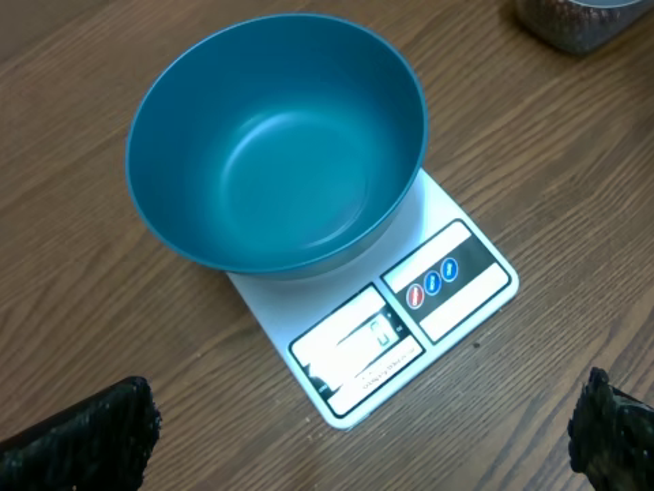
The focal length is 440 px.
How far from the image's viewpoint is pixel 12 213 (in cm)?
38.9

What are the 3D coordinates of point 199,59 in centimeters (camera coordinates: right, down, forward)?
(-7.7, -11.4, 28.0)

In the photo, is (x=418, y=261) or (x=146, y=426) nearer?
(x=146, y=426)

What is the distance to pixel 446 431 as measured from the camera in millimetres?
263

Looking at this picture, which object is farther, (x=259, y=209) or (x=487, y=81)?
(x=487, y=81)

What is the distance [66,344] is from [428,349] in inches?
10.08

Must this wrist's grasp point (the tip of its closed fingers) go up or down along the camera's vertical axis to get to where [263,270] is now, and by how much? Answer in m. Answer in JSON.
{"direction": "up", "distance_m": 0.022}

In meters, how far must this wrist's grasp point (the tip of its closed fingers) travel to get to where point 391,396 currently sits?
0.187

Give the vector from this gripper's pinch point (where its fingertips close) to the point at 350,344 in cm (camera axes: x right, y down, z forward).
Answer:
(0.6, 2.8, 18.2)

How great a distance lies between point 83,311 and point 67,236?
0.222ft

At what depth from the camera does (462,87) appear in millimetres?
357

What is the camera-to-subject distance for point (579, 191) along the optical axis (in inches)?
12.00

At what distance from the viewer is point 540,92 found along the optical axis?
342mm

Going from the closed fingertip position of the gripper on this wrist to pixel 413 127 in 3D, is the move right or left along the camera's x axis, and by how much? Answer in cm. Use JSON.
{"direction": "right", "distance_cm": 4.0}

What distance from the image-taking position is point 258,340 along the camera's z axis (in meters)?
0.308

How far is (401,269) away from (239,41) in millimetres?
176

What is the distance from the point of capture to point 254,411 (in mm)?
290

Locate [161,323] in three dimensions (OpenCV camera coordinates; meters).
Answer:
(-0.116, 0.056, 0.326)

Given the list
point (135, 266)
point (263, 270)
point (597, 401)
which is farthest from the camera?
point (135, 266)

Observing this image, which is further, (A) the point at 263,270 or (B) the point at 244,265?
(B) the point at 244,265

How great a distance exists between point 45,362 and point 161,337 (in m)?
0.085

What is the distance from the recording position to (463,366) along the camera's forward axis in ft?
0.904

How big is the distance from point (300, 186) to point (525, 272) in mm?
164

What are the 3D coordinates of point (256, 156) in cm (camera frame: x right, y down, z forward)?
(-4.8, -6.2, 31.5)

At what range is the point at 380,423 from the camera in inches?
10.73

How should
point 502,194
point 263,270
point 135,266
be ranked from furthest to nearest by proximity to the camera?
point 135,266, point 502,194, point 263,270

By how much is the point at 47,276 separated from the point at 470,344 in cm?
31.9
